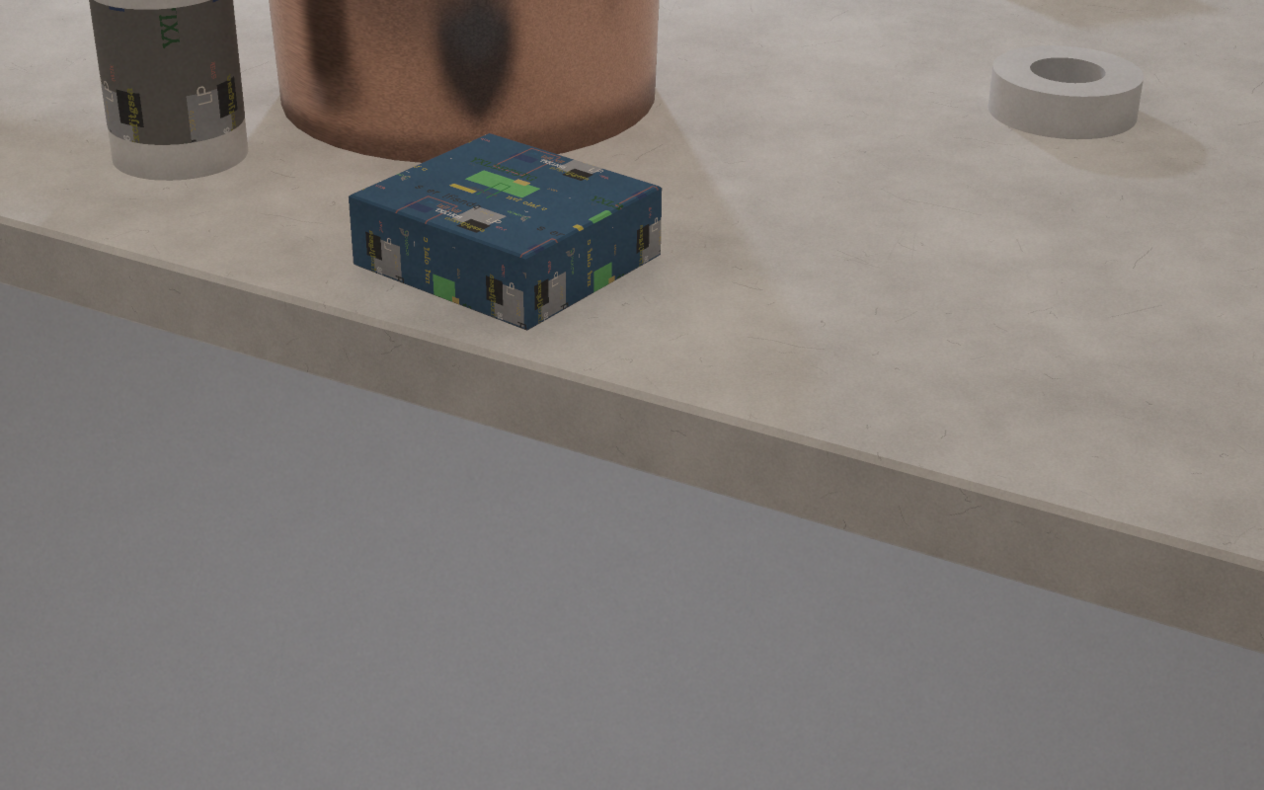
please estimate depth for the box seen at (x=506, y=228) 62cm
Depth-wise, which is further back, the spot at (x=532, y=200) or the spot at (x=297, y=33)? The spot at (x=297, y=33)
So how far away from us is the spot at (x=382, y=150) in this picture? 74cm
